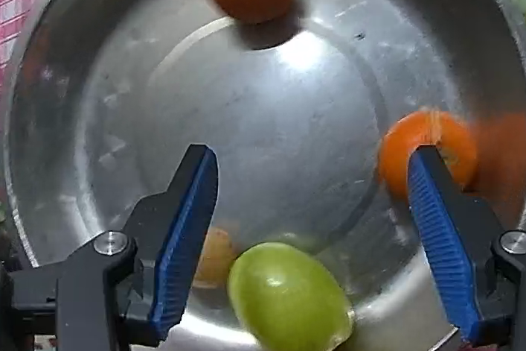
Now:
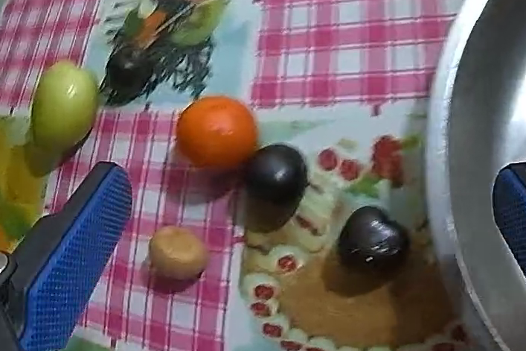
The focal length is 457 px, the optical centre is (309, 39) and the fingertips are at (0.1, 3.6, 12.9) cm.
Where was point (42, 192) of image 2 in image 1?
out of view
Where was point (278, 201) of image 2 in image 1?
out of view
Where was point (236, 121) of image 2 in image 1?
out of view
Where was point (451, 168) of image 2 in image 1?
[17, 191]
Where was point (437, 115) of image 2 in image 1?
[3, 148]
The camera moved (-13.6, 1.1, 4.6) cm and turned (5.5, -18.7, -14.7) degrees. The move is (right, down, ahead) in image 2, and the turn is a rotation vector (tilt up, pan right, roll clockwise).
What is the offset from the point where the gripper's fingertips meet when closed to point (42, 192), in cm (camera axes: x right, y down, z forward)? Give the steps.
Match in image 1: out of view, so can't triangulate
Depth by eye ≈ 23.0 cm
Right of the camera ≈ -16.0 cm
Down from the camera ≈ 9.2 cm
From the fingertips = (right, down, depth) − fingertips = (-16.0, 9.2, 23.0) − (0.1, 3.6, 12.9) = (-16.1, 5.6, 10.1) cm
Between the fingers? no
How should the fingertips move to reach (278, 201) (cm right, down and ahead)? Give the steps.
Match in image 1: out of view, so can't triangulate
Depth by eye ≈ 17.6 cm
Right of the camera ≈ -1.2 cm
Down from the camera ≈ 6.5 cm
From the fingertips = (right, down, depth) − fingertips = (-1.2, 6.5, 17.6) − (0.1, 3.6, 12.9) = (-1.3, 2.9, 4.7) cm
Between the fingers? no
